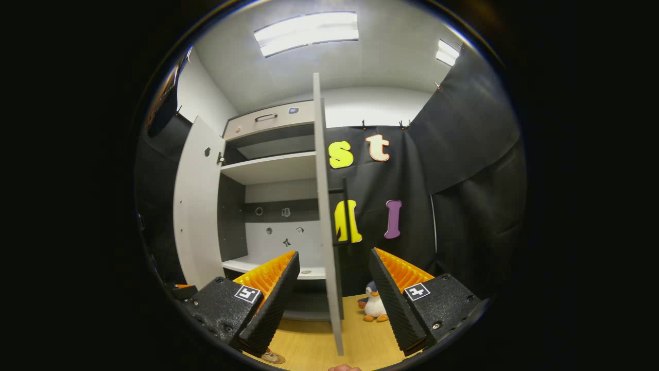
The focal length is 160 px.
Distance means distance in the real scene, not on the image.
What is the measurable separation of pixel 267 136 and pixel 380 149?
809 millimetres

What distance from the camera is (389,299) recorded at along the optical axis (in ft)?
0.257

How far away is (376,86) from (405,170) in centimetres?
146.6

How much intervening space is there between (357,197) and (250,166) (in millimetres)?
680

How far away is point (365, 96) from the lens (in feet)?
4.437

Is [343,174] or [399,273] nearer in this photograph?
[399,273]

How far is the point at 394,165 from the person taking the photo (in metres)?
1.050

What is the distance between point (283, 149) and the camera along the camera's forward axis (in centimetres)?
80.6

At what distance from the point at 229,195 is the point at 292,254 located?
741mm

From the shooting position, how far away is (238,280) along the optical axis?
0.262 feet

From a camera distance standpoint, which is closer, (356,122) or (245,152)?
(245,152)

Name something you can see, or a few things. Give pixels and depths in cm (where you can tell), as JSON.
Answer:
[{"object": "toy penguin", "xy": [373, 306], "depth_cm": 42.6}, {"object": "table", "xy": [360, 339]}]

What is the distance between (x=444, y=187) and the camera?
0.805m

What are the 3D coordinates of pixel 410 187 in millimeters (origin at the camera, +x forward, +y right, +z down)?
(1011, 576, -82)

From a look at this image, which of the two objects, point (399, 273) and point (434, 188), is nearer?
point (399, 273)

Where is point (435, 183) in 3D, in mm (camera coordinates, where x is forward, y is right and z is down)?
(884, 734, -116)

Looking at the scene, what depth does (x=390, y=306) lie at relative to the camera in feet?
0.237

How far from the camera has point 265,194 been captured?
0.821 meters
